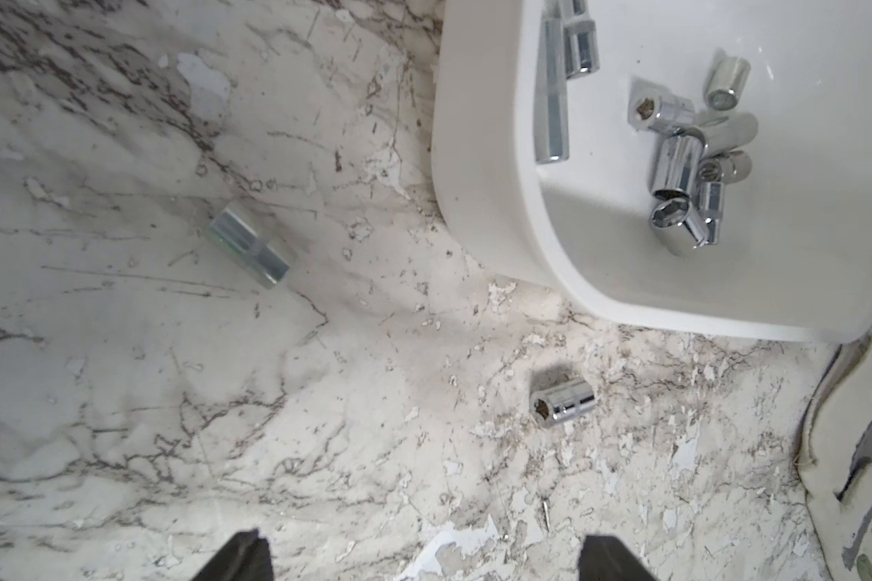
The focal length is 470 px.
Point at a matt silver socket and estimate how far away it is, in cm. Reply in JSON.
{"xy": [561, 404], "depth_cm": 20.2}
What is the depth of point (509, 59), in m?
0.109
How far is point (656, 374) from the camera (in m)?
0.251
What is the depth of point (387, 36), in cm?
16.0
